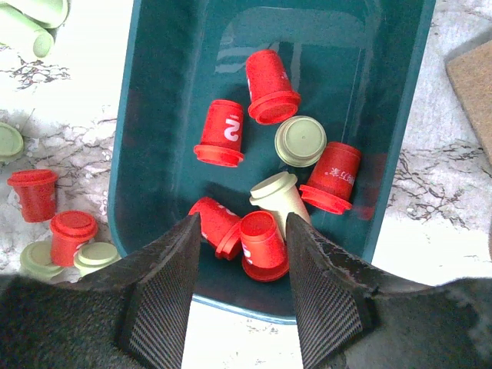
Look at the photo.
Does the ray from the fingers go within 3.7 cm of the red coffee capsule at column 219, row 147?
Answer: yes
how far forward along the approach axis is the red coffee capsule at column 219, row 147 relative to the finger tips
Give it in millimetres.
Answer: 69
